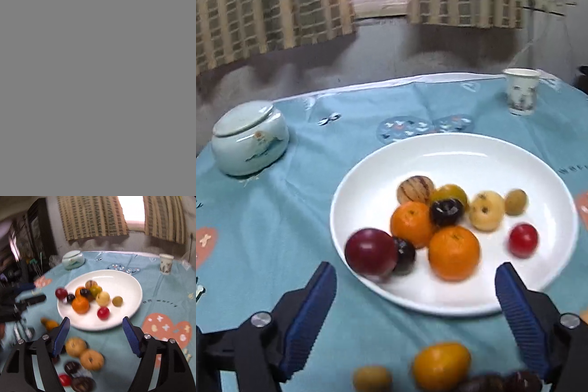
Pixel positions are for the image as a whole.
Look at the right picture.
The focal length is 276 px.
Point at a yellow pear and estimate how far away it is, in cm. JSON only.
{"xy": [487, 209], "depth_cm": 25.8}
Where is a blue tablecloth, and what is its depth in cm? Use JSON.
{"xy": [281, 250], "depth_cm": 26.4}
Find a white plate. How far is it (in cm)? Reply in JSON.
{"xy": [460, 160], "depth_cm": 35.9}
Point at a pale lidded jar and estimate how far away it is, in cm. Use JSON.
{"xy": [250, 138], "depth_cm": 34.2}
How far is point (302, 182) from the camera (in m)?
0.350
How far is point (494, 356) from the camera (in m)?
0.182
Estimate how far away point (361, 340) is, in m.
0.197
